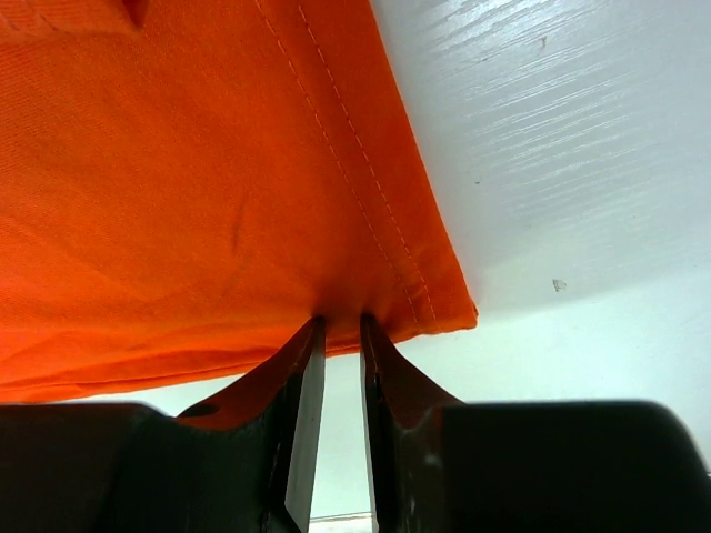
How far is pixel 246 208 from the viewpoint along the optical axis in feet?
0.376

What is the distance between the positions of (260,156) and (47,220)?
2.55 inches

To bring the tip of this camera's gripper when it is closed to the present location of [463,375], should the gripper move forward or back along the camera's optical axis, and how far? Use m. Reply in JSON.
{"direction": "forward", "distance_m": 0.036}

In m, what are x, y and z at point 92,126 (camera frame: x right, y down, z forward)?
(-0.059, -0.032, 0.097)

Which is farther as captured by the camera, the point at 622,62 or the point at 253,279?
the point at 253,279

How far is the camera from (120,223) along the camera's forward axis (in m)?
0.119

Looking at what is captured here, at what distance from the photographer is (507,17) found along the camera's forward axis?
0.080 m

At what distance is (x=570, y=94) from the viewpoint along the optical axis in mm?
91

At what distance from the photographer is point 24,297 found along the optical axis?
14.1 centimetres

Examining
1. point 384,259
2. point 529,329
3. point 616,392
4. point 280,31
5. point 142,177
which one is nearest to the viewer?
point 280,31

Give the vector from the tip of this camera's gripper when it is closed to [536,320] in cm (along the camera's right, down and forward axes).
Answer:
(6.8, -0.1, 0.4)

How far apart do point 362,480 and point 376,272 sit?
22.5 centimetres

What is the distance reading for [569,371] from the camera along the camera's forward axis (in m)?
0.183

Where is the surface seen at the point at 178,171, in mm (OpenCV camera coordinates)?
(-43, -24, 106)

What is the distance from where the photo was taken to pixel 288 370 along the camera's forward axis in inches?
3.82

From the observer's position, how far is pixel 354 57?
0.278 feet

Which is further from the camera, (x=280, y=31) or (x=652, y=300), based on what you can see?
(x=652, y=300)

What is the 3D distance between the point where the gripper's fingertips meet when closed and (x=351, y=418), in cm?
9.0

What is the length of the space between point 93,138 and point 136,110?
1.4 cm

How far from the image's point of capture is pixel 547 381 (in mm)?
190

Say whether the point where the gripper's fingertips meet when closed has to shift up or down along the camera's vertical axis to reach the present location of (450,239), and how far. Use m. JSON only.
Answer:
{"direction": "up", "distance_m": 0.028}

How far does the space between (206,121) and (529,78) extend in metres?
0.069

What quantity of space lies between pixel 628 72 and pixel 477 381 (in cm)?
13.5

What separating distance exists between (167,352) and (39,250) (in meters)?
0.062

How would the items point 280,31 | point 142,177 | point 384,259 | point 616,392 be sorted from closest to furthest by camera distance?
point 280,31 < point 142,177 < point 384,259 < point 616,392

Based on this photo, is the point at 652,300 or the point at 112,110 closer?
the point at 112,110

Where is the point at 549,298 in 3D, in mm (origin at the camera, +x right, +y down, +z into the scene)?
(63, 9, 144)
